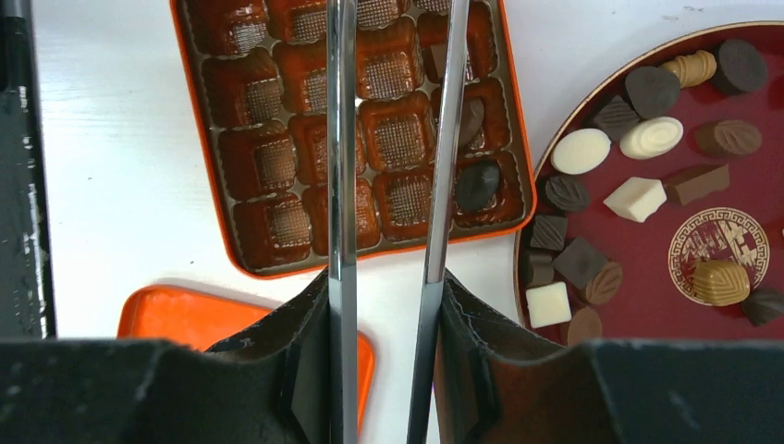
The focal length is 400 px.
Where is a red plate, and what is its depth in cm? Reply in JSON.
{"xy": [728, 226], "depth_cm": 27.6}
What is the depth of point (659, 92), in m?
0.254
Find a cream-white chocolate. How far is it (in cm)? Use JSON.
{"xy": [638, 198], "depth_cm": 25.4}
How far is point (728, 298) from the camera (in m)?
0.264
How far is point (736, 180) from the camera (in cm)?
27.3
